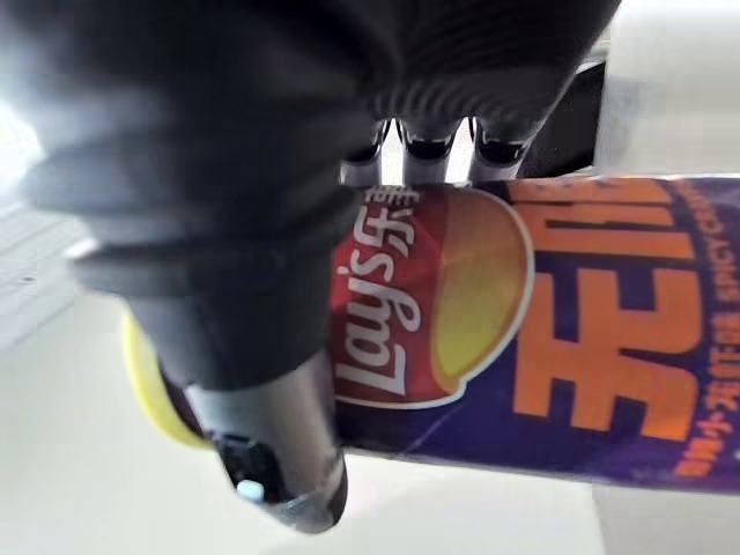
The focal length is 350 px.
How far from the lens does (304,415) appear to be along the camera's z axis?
0.068m

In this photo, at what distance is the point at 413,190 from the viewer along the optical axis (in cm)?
9.0

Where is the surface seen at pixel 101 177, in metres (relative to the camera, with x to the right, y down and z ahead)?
(-0.033, -0.014, 0.044)

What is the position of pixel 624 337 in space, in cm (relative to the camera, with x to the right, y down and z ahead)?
(5.6, 1.0, 7.4)

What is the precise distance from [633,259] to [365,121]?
67 millimetres

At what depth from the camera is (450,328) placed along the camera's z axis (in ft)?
0.263

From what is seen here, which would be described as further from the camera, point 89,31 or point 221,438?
point 221,438

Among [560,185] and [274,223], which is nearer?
[274,223]

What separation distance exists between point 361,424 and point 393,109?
0.069 m

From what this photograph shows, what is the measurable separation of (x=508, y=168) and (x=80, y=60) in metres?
0.116

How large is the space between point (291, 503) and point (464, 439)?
40 millimetres

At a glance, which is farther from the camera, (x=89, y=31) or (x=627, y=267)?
(x=627, y=267)

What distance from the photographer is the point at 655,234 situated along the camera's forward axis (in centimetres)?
8.0

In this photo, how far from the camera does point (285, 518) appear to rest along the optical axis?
79 millimetres

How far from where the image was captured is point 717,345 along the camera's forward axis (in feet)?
0.234

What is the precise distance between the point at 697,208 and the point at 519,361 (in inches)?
2.24

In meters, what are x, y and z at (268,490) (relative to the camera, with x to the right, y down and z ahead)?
(-0.019, 0.041, 0.071)

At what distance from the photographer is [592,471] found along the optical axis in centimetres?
7.4

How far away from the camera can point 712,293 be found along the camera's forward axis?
2.88 inches

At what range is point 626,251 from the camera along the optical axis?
0.259 feet

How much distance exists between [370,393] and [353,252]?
35 millimetres
